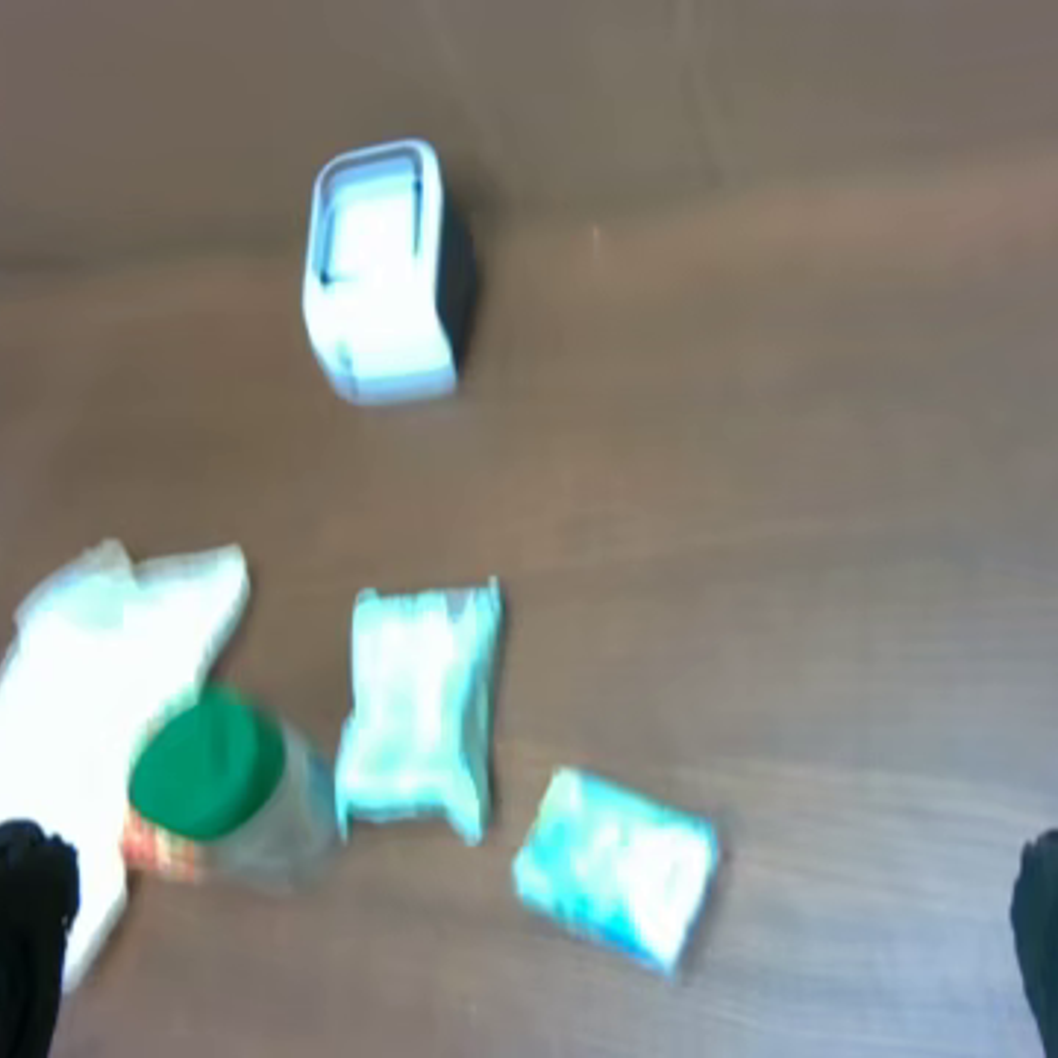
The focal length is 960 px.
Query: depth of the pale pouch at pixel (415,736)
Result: 17.3 inches.
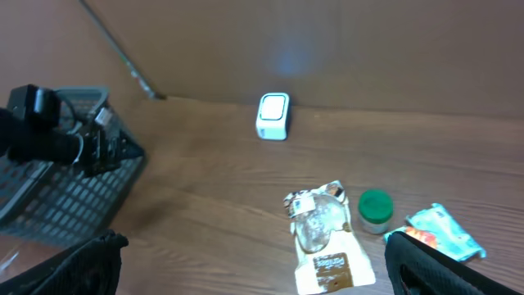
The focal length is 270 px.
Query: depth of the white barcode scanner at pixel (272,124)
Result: 30.6 inches.
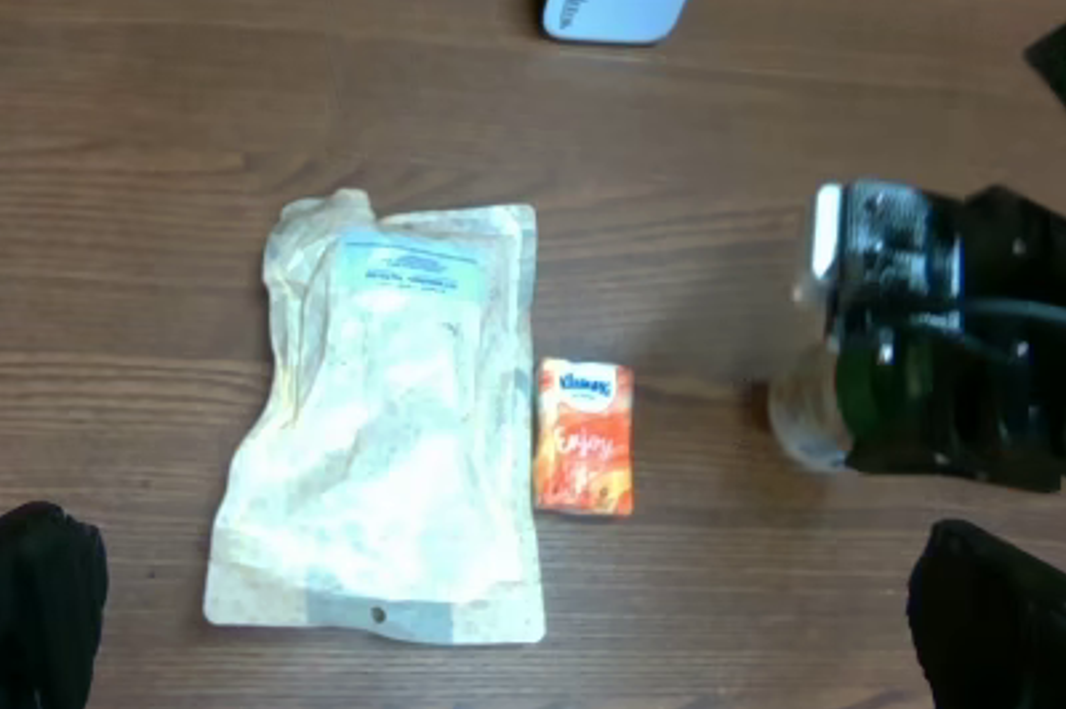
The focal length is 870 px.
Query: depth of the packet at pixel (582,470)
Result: 17.0 inches.
